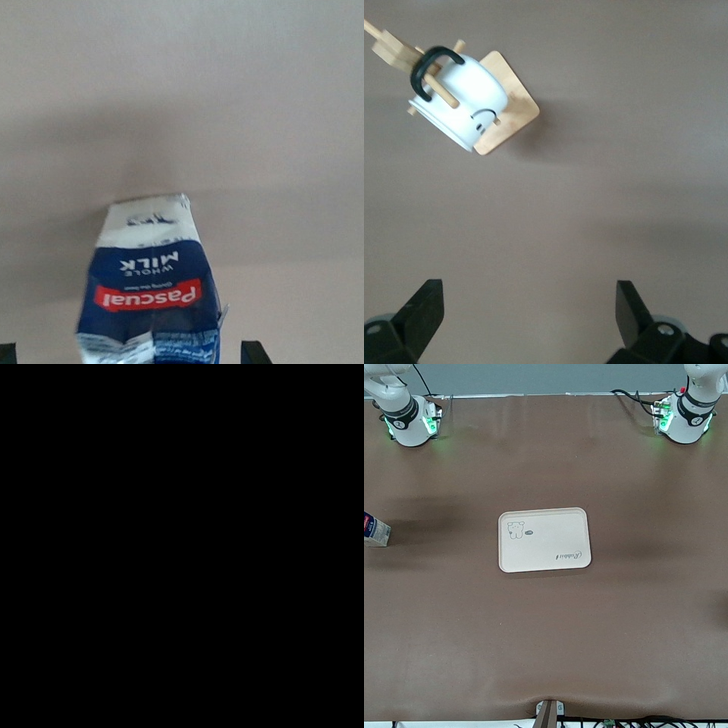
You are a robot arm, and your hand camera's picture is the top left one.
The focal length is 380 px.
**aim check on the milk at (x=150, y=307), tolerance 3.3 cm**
yep

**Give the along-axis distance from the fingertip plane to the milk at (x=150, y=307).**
10 mm

